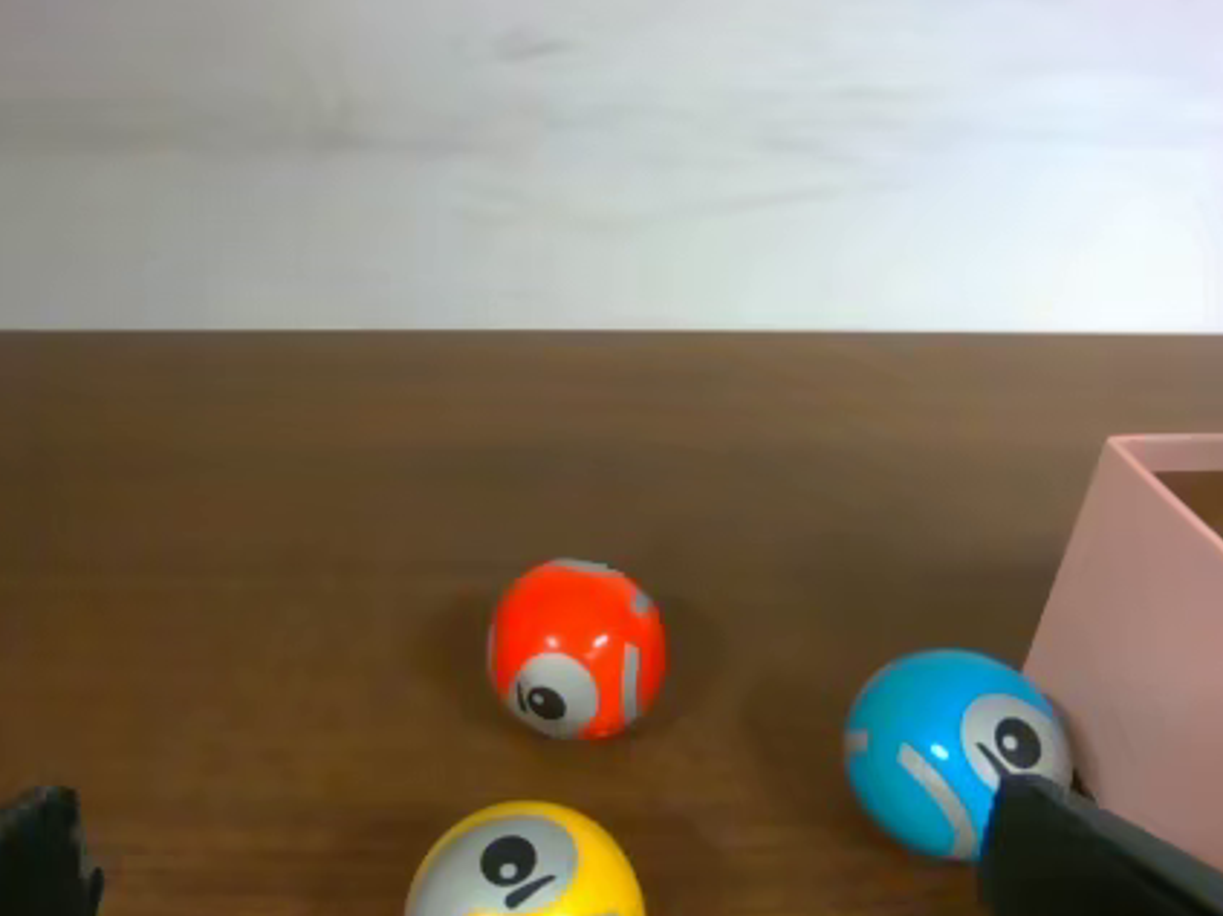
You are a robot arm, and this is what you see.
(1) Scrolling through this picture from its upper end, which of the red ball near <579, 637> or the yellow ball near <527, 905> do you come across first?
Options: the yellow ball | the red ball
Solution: the red ball
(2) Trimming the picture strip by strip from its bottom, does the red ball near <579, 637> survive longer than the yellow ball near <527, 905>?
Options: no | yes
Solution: yes
